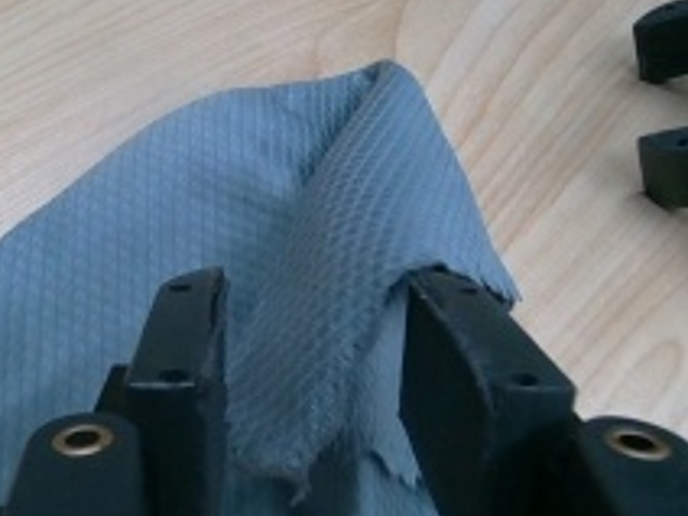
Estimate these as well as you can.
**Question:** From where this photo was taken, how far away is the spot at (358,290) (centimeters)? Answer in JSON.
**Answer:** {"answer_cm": 11.5}

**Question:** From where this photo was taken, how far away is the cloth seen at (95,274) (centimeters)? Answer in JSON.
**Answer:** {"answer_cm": 13.7}

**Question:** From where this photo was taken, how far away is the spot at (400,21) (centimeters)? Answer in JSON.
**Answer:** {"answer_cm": 23.9}

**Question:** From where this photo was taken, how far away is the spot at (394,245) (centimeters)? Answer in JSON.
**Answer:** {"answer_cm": 12.3}

